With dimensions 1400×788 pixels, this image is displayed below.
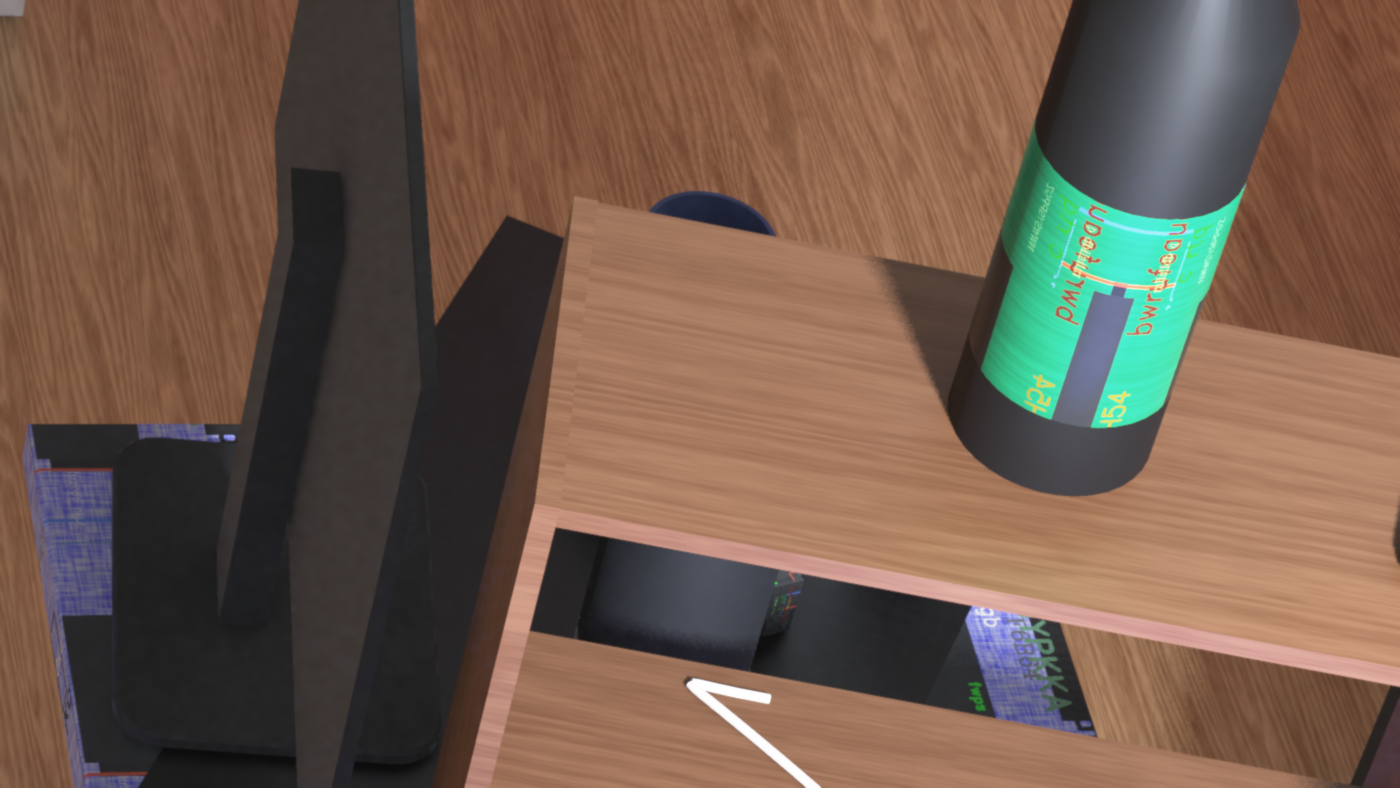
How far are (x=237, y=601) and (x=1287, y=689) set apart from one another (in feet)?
5.078

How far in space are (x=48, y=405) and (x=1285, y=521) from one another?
2035 millimetres

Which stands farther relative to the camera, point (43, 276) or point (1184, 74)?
point (43, 276)

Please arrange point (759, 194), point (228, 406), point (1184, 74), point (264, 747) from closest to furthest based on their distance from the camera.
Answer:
point (1184, 74), point (264, 747), point (228, 406), point (759, 194)

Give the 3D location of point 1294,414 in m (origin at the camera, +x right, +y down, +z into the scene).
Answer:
(0.253, 0.009, 2.317)

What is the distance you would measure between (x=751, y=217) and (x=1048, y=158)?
34.74 inches

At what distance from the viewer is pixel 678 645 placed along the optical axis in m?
2.623

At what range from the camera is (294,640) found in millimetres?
2729

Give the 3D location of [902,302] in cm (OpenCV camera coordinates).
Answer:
(8.6, -3.9, 232.0)

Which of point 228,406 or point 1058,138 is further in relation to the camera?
point 228,406

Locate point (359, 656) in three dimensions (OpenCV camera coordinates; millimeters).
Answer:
(-155, 120, 2487)

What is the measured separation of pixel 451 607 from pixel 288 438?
0.187 m

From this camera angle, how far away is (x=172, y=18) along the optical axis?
14.836ft

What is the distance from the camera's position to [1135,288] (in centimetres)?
217.3

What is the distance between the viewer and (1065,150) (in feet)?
7.047

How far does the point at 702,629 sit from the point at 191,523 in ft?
1.256

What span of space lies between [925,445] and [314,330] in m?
0.525

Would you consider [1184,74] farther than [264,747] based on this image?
No

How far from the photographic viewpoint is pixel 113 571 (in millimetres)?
2850

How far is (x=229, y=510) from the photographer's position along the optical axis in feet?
9.284

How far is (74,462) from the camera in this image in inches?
114.75

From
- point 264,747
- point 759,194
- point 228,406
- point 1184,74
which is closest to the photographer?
point 1184,74

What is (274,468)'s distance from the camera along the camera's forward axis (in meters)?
2.760
